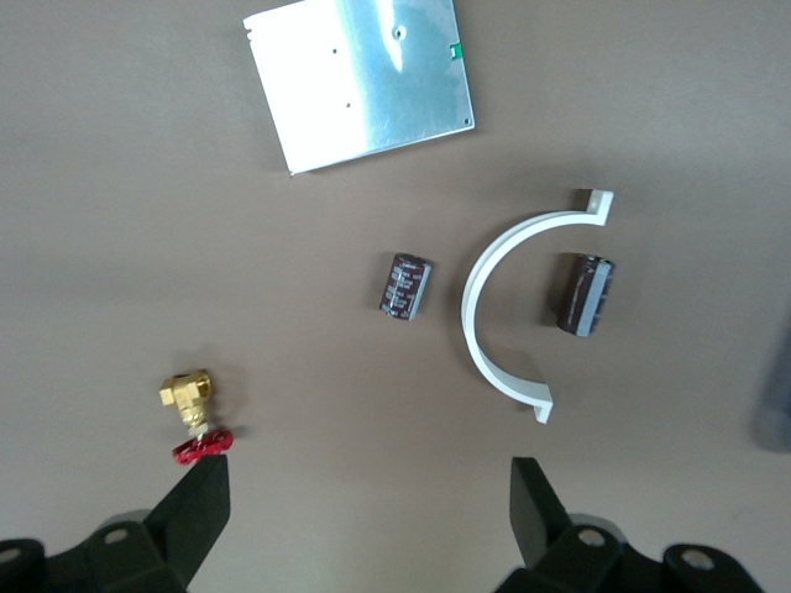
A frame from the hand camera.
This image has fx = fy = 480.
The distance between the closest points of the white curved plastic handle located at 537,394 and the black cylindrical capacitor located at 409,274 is 3.0 centimetres.
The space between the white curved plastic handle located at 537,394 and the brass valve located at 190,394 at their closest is 22.6 centimetres.
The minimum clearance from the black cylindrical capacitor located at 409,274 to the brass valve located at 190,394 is 17.0 centimetres.
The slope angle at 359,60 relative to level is 1°.
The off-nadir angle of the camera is 19°.
